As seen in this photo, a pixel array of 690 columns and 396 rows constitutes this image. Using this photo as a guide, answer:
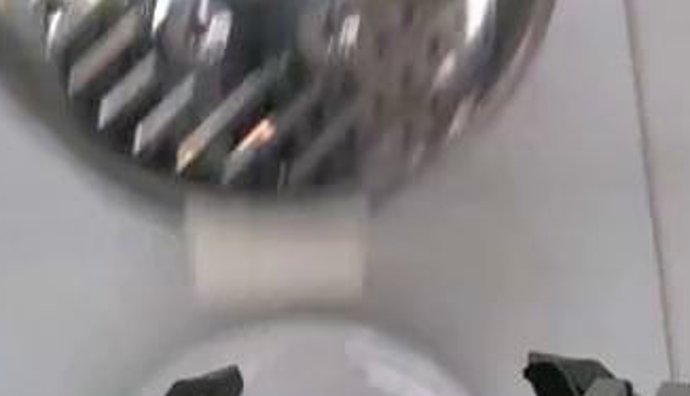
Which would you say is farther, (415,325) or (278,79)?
(415,325)

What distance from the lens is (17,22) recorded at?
0.37 meters

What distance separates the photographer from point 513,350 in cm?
54.5

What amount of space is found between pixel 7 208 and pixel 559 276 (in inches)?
16.64

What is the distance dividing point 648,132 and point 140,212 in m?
0.42

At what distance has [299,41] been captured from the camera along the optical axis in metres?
0.39

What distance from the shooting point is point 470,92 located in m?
0.39

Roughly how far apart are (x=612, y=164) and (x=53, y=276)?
449 millimetres

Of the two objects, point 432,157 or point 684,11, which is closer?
point 432,157

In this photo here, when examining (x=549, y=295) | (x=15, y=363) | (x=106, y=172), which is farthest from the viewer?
(x=549, y=295)

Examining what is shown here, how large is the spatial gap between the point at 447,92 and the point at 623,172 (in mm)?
263

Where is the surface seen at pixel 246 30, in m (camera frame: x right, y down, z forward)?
(-0.054, -0.092, 0.386)

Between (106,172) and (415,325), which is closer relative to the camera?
(106,172)

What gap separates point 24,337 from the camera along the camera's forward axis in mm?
484

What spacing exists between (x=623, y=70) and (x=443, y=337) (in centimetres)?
27.8

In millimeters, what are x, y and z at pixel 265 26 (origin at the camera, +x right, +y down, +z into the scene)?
(-44, -94, 387)

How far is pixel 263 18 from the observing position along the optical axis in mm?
387

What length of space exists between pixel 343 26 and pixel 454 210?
212 mm

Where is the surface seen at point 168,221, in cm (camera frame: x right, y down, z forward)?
(-13.0, 1.7, 51.4)

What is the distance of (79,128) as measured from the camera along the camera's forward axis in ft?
1.20

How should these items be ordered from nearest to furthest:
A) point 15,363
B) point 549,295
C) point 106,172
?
point 106,172 → point 15,363 → point 549,295

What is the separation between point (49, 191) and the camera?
19.77 inches

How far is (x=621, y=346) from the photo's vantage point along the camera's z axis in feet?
1.84
